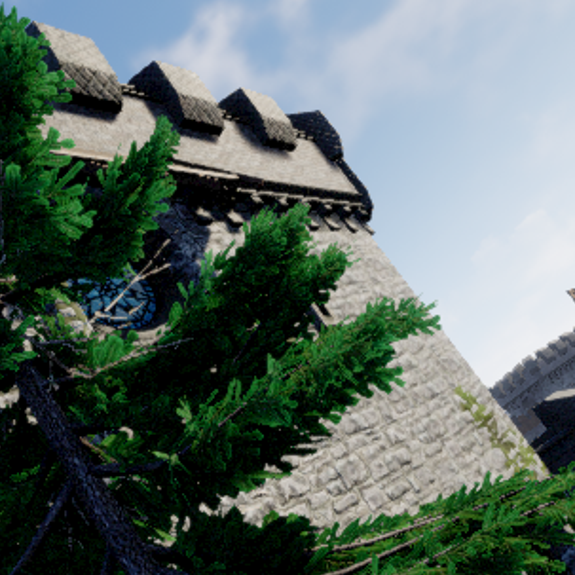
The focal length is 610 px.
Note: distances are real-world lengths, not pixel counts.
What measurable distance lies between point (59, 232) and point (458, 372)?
547 inches

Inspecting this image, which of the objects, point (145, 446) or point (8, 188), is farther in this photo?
point (145, 446)

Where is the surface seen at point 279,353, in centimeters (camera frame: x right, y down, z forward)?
(-3, 45, 395)

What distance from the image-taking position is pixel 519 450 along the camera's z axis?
50.3 feet

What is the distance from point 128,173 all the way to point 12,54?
4.60 ft

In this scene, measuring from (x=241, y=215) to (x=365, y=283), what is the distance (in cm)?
390

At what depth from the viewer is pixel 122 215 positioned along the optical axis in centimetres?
473

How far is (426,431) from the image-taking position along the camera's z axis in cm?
1329

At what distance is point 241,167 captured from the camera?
51.3 ft

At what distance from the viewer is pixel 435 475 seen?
40.6 ft

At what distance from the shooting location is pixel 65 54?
1300cm

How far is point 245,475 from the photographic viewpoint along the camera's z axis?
124 inches

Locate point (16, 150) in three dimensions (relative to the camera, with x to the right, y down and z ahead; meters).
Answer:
(-1.55, -0.77, 3.74)

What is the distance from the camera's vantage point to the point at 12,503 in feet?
13.1

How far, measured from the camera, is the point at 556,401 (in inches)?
657

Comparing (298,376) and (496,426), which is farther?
(496,426)

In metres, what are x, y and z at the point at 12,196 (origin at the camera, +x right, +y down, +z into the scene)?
(-1.57, -0.50, 3.73)

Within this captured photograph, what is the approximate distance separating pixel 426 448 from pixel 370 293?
4.84 metres

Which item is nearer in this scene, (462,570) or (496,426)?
(462,570)

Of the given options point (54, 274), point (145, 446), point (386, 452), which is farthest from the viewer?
point (386, 452)

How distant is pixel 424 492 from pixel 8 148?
34.1 ft

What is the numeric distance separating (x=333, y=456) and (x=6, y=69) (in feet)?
29.1

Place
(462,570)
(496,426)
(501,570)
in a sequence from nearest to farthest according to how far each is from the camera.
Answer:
1. (501,570)
2. (462,570)
3. (496,426)
